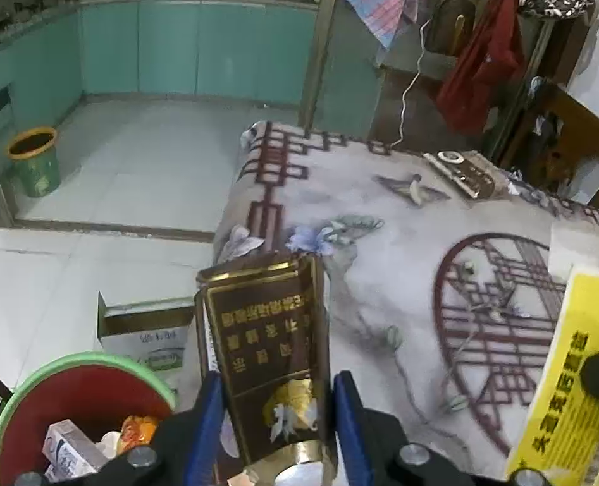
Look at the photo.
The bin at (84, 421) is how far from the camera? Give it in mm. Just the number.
410
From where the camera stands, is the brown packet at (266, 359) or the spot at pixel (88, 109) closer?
brown packet at (266, 359)
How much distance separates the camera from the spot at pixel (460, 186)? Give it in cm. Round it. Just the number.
63
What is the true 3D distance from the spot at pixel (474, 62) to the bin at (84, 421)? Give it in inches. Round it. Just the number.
47
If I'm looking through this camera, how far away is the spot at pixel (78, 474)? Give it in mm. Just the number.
343
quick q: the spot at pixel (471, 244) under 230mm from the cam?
no
